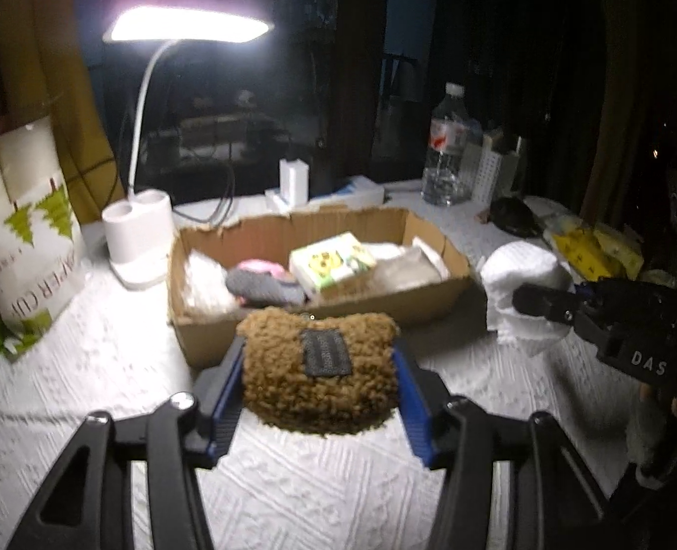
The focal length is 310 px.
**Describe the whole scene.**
A gripper holds a fuzzy item above a table covered with a textured cloth, in front of an open cardboard box with assorted things inside. A lamp stands at the back left and a clear plastic bottle at the back right. Another black gripper on the right holds something white and crumpled, and the background is dark.

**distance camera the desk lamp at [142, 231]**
Maybe 29.6 cm.

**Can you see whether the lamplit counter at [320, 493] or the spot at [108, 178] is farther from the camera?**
The spot at [108, 178] is farther.

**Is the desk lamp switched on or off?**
The desk lamp is switched on.

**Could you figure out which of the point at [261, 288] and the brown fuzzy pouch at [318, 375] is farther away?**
That's the point at [261, 288].

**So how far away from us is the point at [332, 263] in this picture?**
Maybe 25.3 cm.

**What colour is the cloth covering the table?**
The tablecloth is white.

